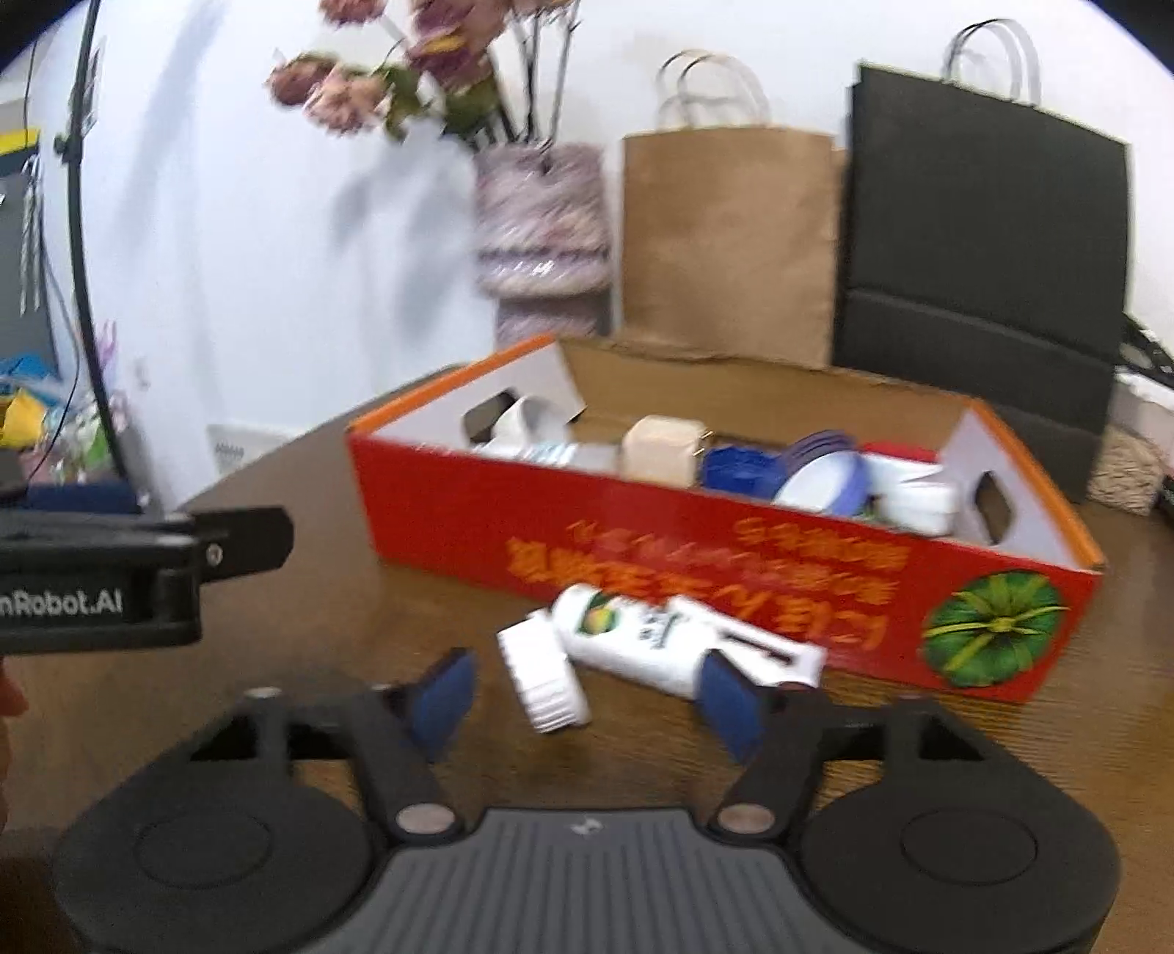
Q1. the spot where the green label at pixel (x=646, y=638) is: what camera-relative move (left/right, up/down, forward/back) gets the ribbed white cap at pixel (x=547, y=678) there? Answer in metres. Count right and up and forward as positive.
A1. [0.032, 0.007, 0.027]

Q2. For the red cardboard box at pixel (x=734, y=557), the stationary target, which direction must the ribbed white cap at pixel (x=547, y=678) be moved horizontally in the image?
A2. right

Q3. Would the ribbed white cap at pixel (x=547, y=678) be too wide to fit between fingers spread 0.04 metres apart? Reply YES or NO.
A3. NO

